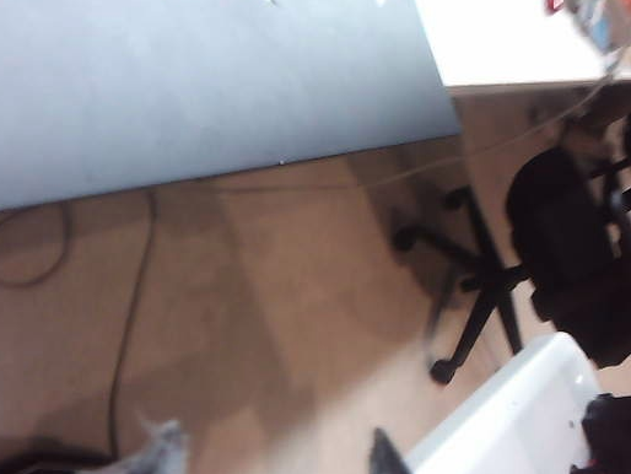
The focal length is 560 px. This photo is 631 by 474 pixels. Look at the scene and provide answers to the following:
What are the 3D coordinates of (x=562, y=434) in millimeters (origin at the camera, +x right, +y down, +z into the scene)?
(178, 142, 402)

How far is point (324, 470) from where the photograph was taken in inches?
48.66

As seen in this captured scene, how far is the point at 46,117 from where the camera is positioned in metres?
0.170

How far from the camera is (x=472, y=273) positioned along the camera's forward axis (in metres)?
1.744

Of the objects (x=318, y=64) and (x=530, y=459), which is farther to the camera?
(x=530, y=459)

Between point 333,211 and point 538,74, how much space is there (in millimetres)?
941

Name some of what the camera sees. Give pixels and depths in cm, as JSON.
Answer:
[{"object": "black office chair", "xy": [588, 248], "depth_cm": 141.0}]

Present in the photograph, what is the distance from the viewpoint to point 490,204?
2.186 metres

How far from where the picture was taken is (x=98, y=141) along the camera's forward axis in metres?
0.181

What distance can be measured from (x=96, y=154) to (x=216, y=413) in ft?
3.242

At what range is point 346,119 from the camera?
280 mm

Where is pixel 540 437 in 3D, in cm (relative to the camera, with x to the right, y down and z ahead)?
(15.3, 13.6, 37.9)

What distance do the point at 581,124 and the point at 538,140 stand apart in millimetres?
260

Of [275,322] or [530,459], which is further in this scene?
[275,322]

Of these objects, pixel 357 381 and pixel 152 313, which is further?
pixel 357 381

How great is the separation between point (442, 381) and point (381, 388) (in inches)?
9.58

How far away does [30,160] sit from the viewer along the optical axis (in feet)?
0.538

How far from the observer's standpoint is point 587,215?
1.445 meters
